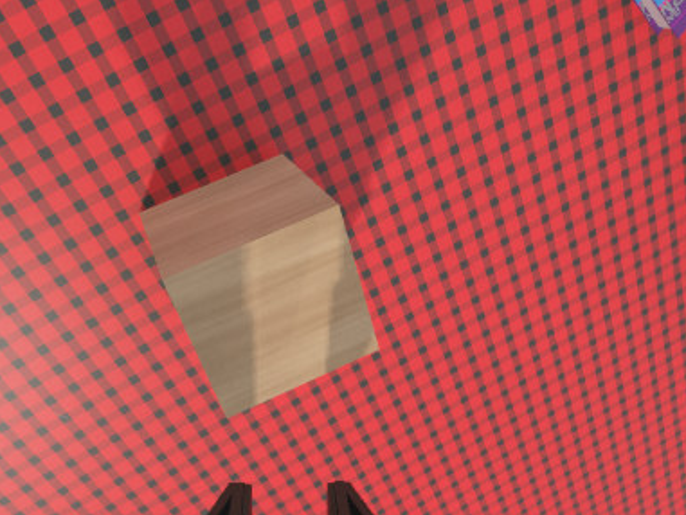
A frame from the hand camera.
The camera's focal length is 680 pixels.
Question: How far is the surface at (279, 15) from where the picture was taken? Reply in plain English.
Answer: 0.192 m or so.

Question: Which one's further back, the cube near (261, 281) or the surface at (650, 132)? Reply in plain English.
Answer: The surface at (650, 132), it's more distant.

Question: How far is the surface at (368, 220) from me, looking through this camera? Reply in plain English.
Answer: The surface at (368, 220) sits about 0.229 m away.

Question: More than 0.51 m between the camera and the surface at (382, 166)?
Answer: nope

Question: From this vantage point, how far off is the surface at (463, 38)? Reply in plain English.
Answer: About 0.216 m.

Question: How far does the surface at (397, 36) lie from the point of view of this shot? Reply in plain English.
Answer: It's 0.208 m away.

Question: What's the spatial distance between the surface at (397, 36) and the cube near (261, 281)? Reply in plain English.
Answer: It comes to 0.088 m.

